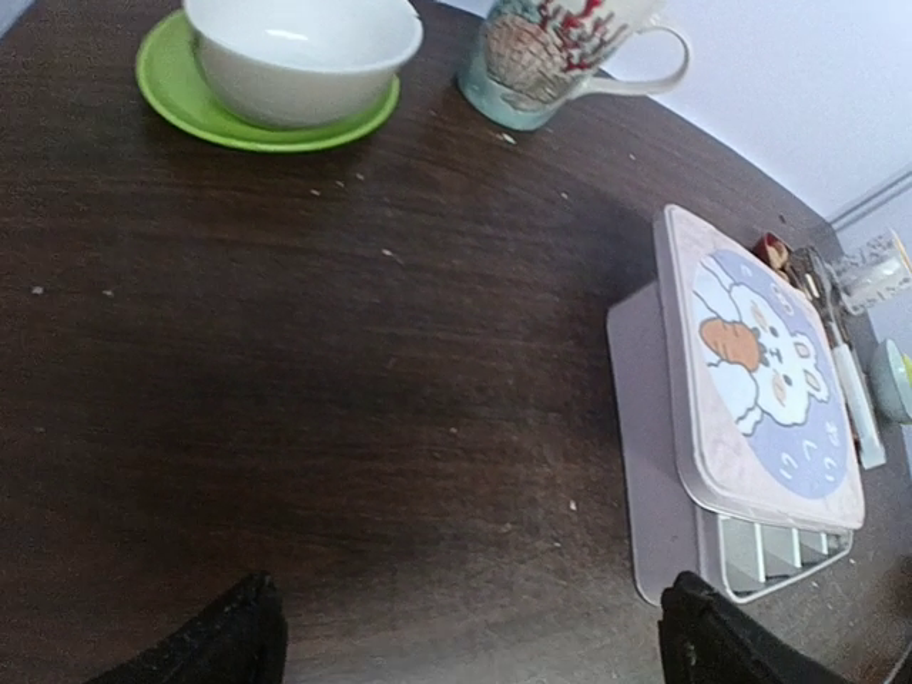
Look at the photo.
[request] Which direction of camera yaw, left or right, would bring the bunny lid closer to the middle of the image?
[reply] right
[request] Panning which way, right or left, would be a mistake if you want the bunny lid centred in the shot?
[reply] left
